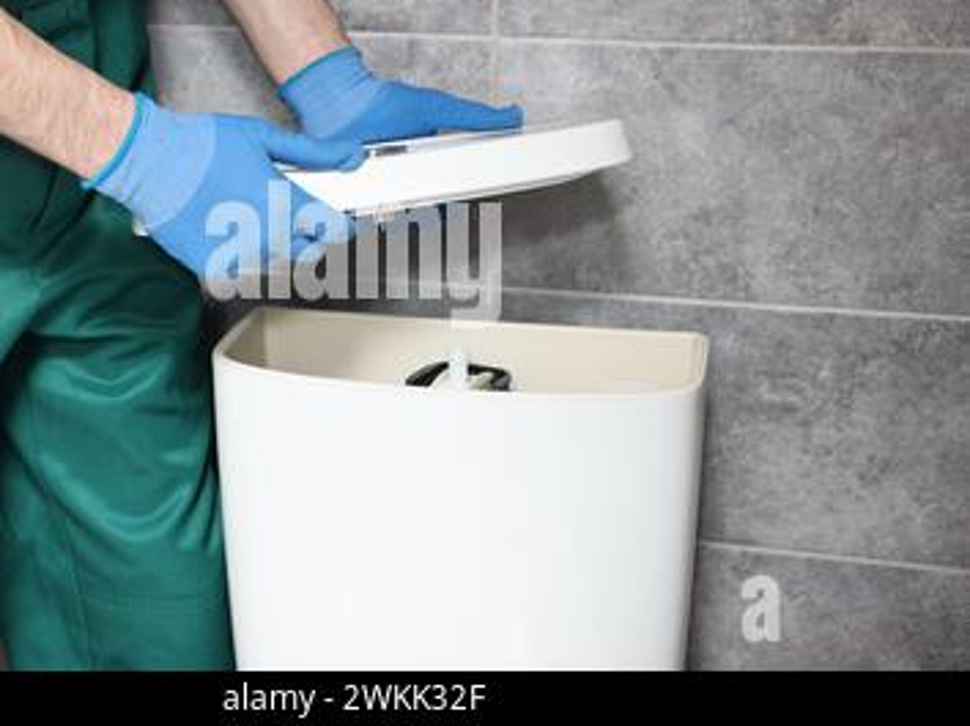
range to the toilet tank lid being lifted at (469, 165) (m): 1.544
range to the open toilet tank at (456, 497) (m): 1.610
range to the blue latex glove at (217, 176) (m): 1.529
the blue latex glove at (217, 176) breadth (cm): 10.7
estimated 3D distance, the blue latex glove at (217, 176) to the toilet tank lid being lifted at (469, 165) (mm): 170
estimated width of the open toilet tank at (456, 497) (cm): 33.7
